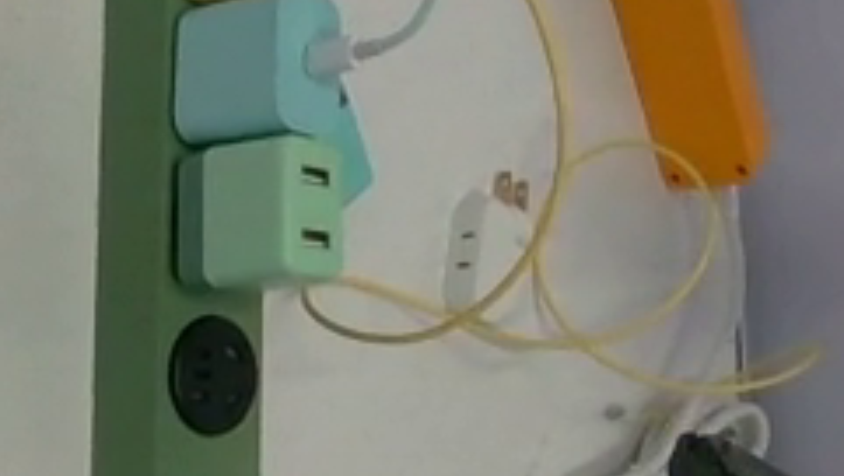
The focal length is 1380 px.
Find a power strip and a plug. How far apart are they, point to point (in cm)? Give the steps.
Power strip: pixel (176, 351), depth ≈ 40.7 cm
Plug: pixel (253, 204), depth ≈ 38.3 cm
Offset across the image ≈ 4.8 cm
Depth offset = 40.7 − 38.3 = 2.4 cm
Distance = √(offset across the image² + depth offset²) = √(4.8² + 2.4²) = 5.4 cm
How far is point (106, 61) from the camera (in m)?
0.426
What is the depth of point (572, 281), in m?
0.641
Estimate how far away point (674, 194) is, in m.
0.730
